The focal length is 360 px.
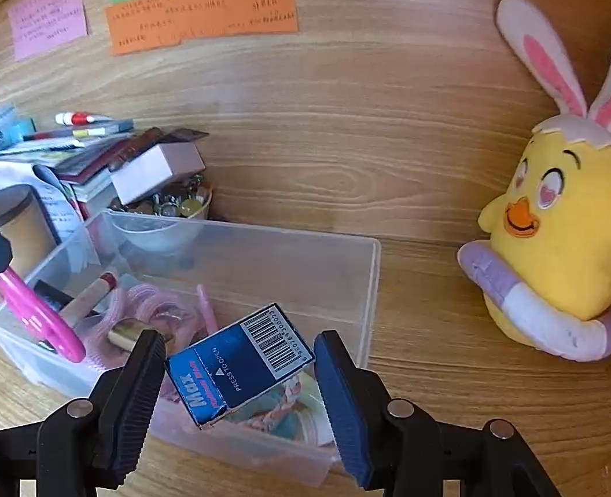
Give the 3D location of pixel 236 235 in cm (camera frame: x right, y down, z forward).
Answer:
(-5.4, -1.0, 28.1)

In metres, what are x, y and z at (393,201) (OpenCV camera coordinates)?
(0.092, -0.048, 0.362)

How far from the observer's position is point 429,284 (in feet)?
1.07

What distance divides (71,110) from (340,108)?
1.112ft

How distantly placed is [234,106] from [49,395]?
1.057 ft

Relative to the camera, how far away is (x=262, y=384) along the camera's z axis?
112 mm

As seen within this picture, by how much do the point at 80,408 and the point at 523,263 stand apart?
257 mm

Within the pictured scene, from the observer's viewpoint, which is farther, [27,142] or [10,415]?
[27,142]

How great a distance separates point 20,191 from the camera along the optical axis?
269 mm

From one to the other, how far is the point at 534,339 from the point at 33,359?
0.34 m

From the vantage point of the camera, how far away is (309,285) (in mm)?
295

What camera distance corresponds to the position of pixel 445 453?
2.75 inches

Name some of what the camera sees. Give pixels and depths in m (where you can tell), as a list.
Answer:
- small blue box (238,366): 0.114 m
- bin (365,285)

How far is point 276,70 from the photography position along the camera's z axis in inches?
12.09

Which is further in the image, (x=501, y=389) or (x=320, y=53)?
(x=320, y=53)

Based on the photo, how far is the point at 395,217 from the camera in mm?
372

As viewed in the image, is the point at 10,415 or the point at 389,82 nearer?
the point at 10,415

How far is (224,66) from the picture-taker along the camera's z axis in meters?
0.31
